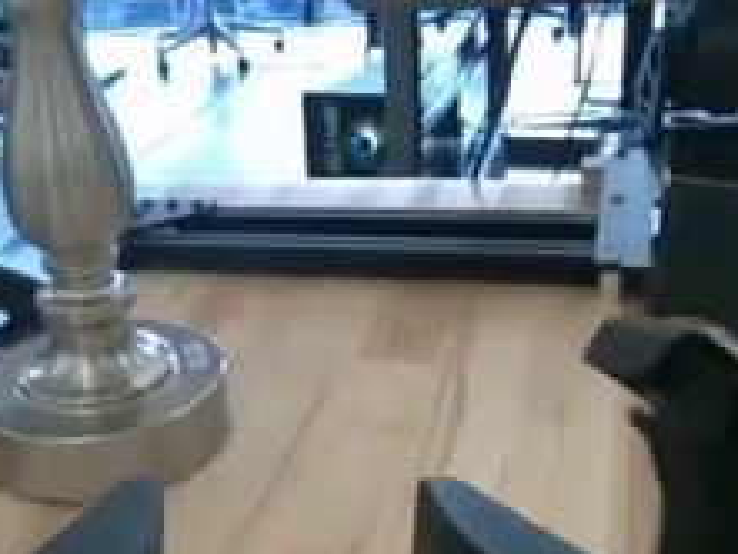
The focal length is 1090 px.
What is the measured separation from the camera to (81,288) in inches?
18.68

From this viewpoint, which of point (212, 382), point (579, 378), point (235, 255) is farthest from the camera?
point (235, 255)

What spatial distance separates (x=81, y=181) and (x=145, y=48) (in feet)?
13.684

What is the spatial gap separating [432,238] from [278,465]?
0.267 meters

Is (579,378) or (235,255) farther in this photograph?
(235,255)

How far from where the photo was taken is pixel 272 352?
0.589 meters

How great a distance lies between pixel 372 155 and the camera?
7.650ft

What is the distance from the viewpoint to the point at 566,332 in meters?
0.595

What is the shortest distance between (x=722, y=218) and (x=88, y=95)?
11.68 inches

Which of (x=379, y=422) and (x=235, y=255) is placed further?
(x=235, y=255)

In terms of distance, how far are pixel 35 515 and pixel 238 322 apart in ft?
0.663

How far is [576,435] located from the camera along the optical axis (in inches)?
19.71

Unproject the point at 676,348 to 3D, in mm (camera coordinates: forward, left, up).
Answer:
(294, -77, -19)

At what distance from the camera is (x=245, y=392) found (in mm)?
550

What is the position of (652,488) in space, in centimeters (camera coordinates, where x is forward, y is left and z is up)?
(46.0, -11.3, -8.7)

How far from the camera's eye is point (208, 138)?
358.8cm

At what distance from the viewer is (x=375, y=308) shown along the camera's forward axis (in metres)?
0.637

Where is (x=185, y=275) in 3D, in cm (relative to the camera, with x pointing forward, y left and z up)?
(69.7, 12.1, 0.1)

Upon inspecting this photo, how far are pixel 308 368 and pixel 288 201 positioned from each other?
9.14 inches

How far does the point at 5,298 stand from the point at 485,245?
0.287 metres

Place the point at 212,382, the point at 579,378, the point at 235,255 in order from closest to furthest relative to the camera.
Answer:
the point at 212,382
the point at 579,378
the point at 235,255

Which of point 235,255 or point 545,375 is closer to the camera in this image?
point 545,375

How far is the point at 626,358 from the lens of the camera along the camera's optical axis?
31.1 centimetres
